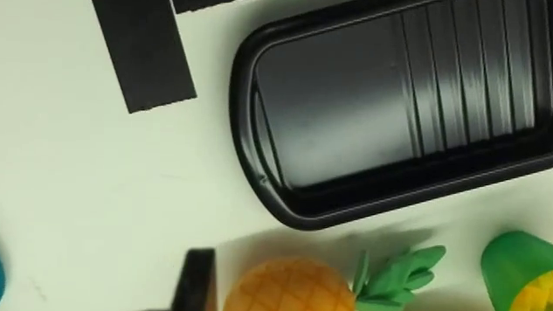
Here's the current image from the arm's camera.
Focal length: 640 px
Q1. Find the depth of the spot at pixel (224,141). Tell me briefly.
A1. Estimated at 47.7 centimeters.

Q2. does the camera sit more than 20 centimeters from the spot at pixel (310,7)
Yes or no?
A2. Yes.

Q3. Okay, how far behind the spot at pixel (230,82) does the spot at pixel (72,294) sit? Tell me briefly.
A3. The spot at pixel (72,294) sits 7.3 centimeters further back.

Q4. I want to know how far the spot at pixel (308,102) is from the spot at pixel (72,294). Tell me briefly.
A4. Looks like 24.5 centimeters.

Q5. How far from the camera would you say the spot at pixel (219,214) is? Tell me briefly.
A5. I'd say 49.6 centimeters.

